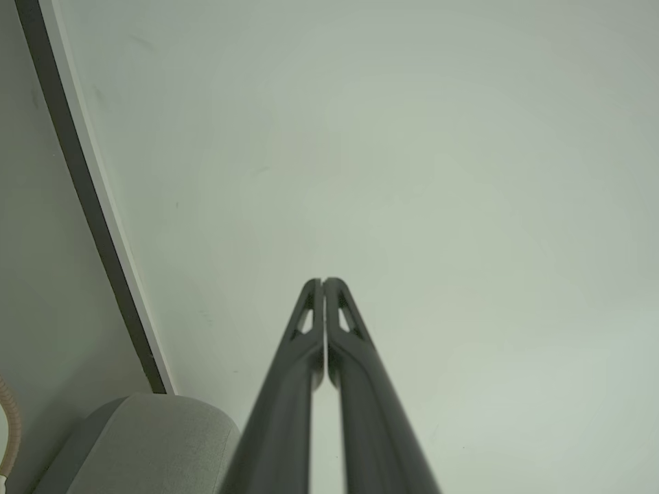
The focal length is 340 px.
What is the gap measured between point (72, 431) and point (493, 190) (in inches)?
37.62

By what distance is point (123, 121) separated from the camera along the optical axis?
1.923 feet

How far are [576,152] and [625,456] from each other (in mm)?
1098

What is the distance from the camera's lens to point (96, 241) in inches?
27.47

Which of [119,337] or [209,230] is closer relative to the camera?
[209,230]

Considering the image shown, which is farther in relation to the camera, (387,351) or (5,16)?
(387,351)

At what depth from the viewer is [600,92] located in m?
0.557

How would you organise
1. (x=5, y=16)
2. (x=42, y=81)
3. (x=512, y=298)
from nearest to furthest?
1. (x=5, y=16)
2. (x=42, y=81)
3. (x=512, y=298)

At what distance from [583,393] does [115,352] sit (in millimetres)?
1232

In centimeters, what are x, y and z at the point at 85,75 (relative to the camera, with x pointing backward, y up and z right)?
(-55.0, 29.3, -41.5)

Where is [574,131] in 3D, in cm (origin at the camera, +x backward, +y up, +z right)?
(-58.8, 20.0, 42.3)

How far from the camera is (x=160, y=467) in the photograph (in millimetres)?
521

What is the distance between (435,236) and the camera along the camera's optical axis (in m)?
0.690

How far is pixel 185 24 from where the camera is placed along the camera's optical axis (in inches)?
20.39

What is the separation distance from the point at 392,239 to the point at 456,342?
334 mm

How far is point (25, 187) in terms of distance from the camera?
1.735 feet

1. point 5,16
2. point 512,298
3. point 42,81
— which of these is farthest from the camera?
point 512,298

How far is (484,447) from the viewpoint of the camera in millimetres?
1029

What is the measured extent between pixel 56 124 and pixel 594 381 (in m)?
1.369

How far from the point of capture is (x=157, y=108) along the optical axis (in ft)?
1.890

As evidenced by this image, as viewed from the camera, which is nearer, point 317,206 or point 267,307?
point 317,206

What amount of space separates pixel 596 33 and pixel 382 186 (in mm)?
398

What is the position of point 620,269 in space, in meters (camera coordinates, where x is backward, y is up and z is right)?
(-0.710, -0.049, 0.616)
